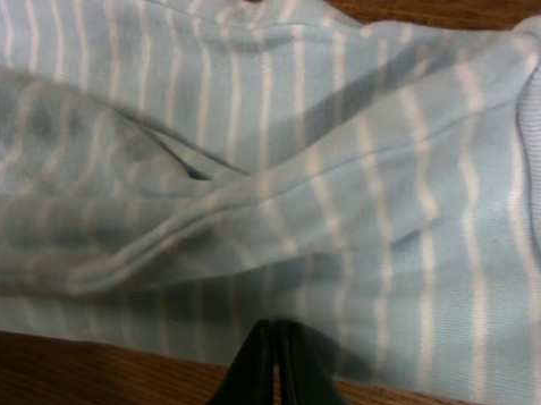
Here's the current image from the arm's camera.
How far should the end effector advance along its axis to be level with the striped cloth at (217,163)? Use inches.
1.0 inches
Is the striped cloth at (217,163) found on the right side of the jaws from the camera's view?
nope
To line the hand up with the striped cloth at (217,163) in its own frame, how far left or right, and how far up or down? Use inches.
0.7 inches to the left, 1.5 inches up
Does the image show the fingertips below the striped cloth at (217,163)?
yep
